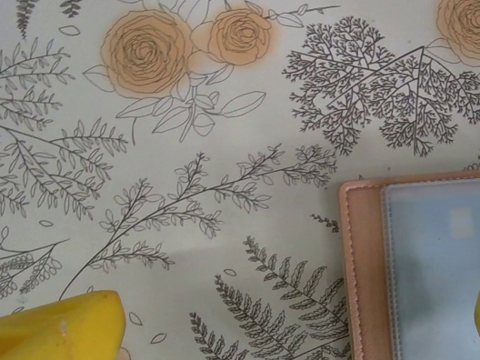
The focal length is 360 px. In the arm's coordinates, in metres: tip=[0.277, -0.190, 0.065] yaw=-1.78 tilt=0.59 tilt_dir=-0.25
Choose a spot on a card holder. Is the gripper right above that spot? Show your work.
Card holder: at (429, 237)
Going straight down, the gripper lands at: (295, 276)
Error right in the image ≈ 0.052 m
Error up in the image ≈ 0.015 m
Image right, in the arm's axes = (cos(yaw), sin(yaw)) = (cos(-1.78), sin(-1.78)) = (-0.208, -0.978)
Image up, in the arm's axes = (-sin(yaw), cos(yaw)) = (0.978, -0.208)
Move = error right * image right + error up * image up = 0.052 * (-0.208, -0.978) + 0.015 * (0.978, -0.208) = (0.004, -0.054) m
Target = tip + move = (0.277, -0.190) + (0.004, -0.054) = (0.281, -0.244) m
Length of the move = sqrt(0.004^2 + (-0.054)^2) = 0.054 m
Lined up (within 0.02 m)? 0.054 >= 0.02, so no
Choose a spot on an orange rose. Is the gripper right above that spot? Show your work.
Orange rose: at (146, 49)
Going straight down, the gripper lands at: (295, 276)
Error right in the image ≈ -0.064 m
Error up in the image ≈ 0.098 m
Image right, in the arm's axes = (cos(yaw), sin(yaw)) = (cos(-1.78), sin(-1.78)) = (-0.208, -0.978)
Image up, in the arm's axes = (-sin(yaw), cos(yaw)) = (0.978, -0.208)
Move = error right * image right + error up * image up = -0.064 * (-0.208, -0.978) + 0.098 * (0.978, -0.208) = (0.109, 0.042) m
Target = tip + move = (0.277, -0.190) + (0.109, 0.042) = (0.386, -0.148) m
Length of the move = sqrt(0.109^2 + 0.042^2) = 0.117 m
Lined up (within 0.02 m)? 0.117 >= 0.02, so no
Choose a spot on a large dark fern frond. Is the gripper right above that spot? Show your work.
Large dark fern frond: at (69, 6)
Going straight down, the gripper lands at: (295, 276)
Error right in the image ≈ -0.099 m
Error up in the image ≈ 0.119 m
Image right, in the arm's axes = (cos(yaw), sin(yaw)) = (cos(-1.78), sin(-1.78)) = (-0.208, -0.978)
Image up, in the arm's axes = (-sin(yaw), cos(yaw)) = (0.978, -0.208)
Move = error right * image right + error up * image up = -0.099 * (-0.208, -0.978) + 0.119 * (0.978, -0.208) = (0.137, 0.072) m
Target = tip + move = (0.277, -0.190) + (0.137, 0.072) = (0.414, -0.118) m
Length of the move = sqrt(0.137^2 + 0.072^2) = 0.155 m
Lined up (within 0.02 m)? 0.155 >= 0.02, so no
